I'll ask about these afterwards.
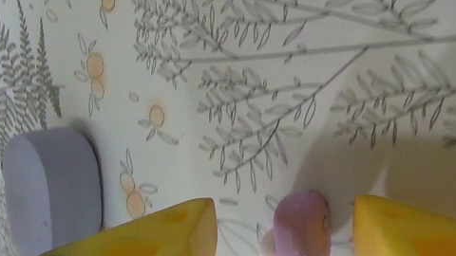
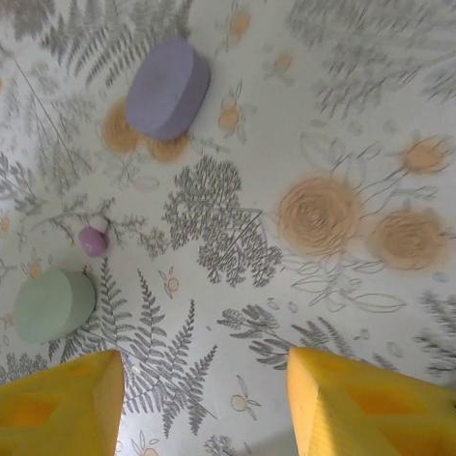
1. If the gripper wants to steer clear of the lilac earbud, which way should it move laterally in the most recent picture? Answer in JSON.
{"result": "right"}
